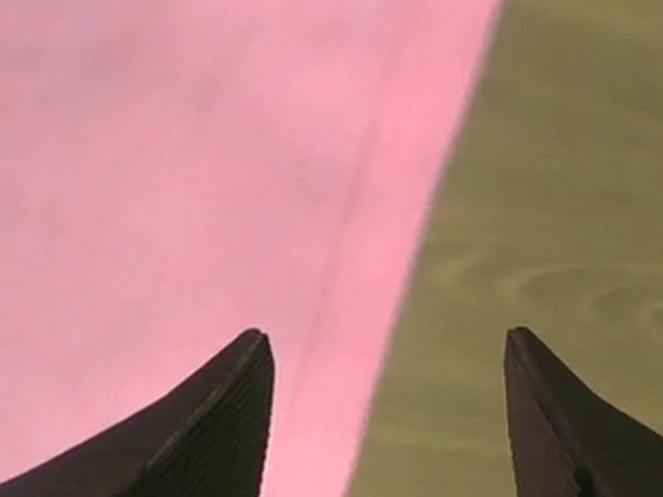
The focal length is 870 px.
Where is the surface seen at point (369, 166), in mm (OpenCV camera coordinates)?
(11, -22, 232)

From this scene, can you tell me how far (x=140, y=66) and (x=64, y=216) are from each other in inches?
1.65

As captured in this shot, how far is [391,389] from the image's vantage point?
10.19 inches

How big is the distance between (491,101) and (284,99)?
0.057 m

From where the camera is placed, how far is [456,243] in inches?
9.67

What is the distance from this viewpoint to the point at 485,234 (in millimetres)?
247

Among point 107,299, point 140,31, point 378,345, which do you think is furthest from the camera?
point 378,345

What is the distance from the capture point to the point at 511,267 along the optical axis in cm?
25.3

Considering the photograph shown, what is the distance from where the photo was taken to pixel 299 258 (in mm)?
237

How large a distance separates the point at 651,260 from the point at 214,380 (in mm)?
184

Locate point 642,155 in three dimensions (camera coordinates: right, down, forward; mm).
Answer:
(93, -28, 249)

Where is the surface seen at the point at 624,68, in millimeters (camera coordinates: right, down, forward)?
(84, -51, 238)

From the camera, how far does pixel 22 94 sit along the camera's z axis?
207mm

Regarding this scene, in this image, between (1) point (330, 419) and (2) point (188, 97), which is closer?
(2) point (188, 97)

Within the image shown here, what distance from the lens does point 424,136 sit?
0.232 metres

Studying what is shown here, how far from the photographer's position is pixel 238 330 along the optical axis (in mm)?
241

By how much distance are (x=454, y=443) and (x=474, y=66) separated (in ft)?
0.389

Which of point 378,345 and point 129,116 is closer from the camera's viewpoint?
point 129,116

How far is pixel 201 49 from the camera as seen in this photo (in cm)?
21.2

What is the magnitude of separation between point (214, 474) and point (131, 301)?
0.428 feet

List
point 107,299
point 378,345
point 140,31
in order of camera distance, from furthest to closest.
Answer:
point 378,345
point 107,299
point 140,31

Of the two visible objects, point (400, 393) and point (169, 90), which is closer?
point (169, 90)

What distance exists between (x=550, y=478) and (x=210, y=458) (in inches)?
1.57
